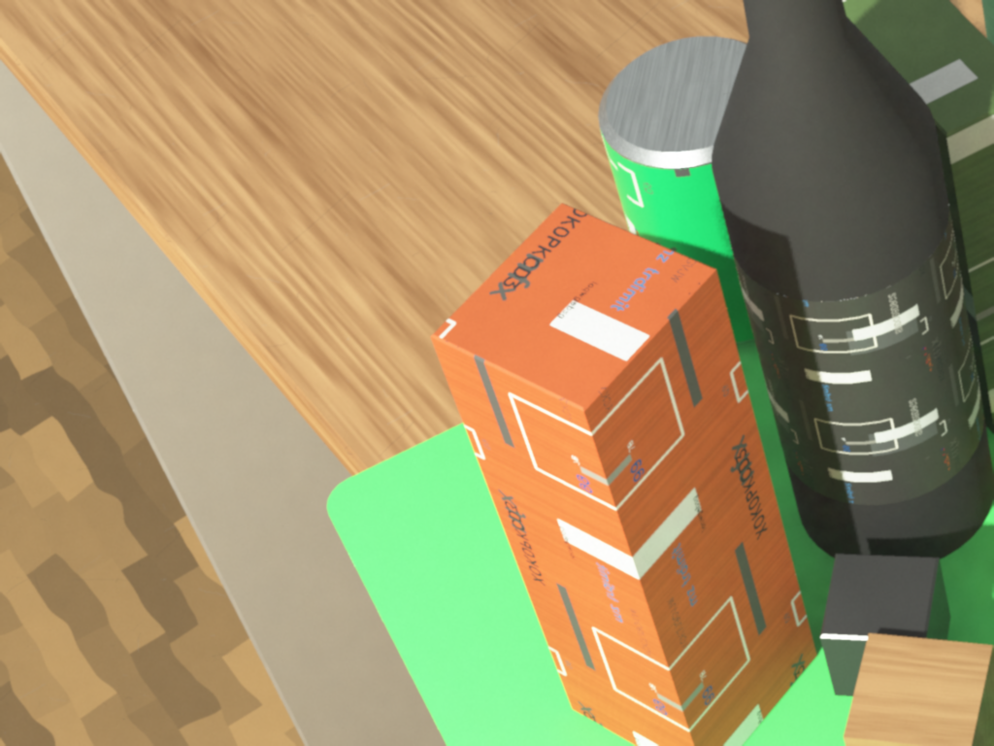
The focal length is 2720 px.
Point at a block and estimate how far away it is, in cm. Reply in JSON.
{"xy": [879, 608], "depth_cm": 96.7}
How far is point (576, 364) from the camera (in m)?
0.843
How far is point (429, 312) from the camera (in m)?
1.178
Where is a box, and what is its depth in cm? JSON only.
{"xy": [631, 482], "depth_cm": 86.5}
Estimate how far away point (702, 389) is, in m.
0.876
